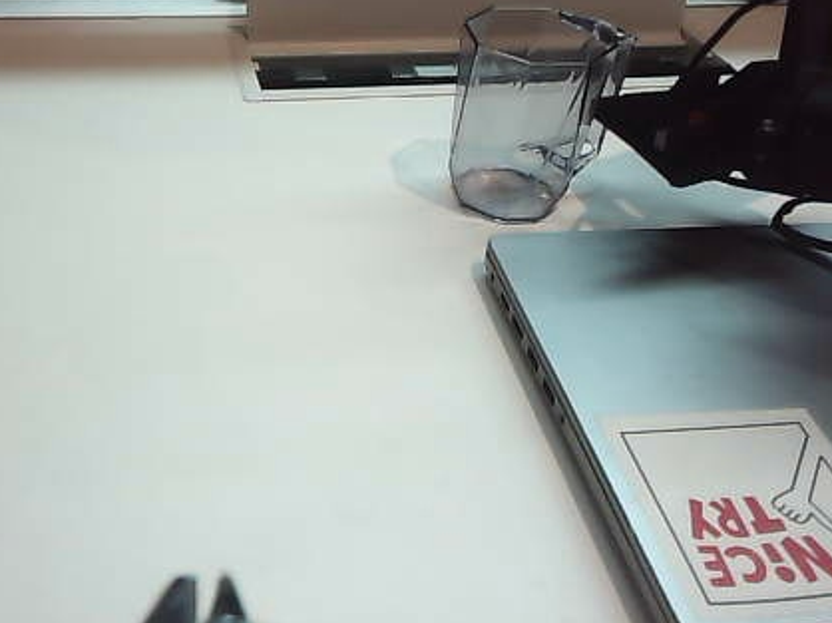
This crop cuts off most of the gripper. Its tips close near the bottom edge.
Question: The cup @ (534,118): nearer than 8 inches to the end effector's fingertips? True or false?
Answer: false

Question: whats the distance to the laptop @ (713,369) from the gripper fingers
Give it in inches. Round it. Number only.
Answer: 14

